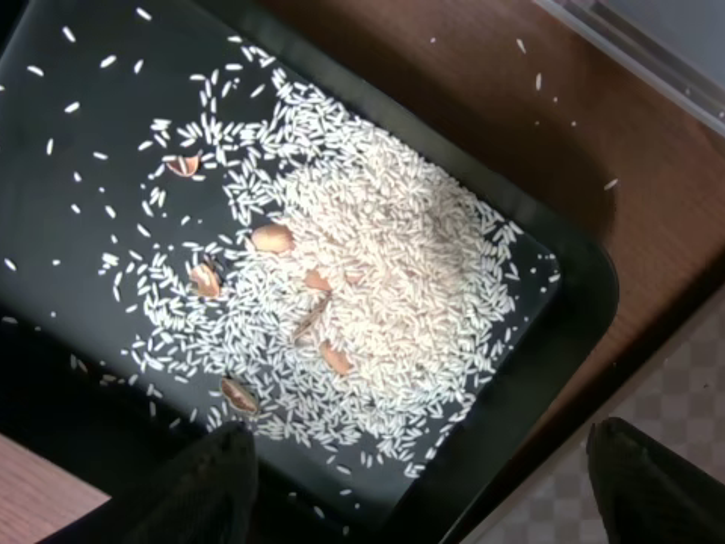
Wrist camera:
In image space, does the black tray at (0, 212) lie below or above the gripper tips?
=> above
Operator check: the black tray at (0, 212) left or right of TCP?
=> left
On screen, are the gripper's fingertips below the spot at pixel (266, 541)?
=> no
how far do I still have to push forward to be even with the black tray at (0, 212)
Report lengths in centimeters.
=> 12.9cm
